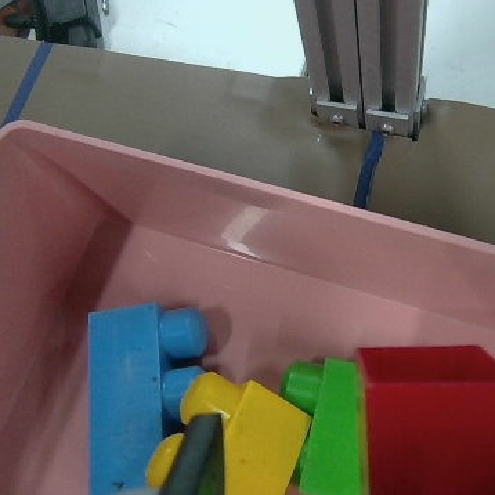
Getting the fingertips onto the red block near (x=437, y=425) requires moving 1.6 cm to the right, 1.2 cm up and 1.7 cm back.
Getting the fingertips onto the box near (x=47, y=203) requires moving 15.7 cm to the left, 4.0 cm up and 19.7 cm forward.
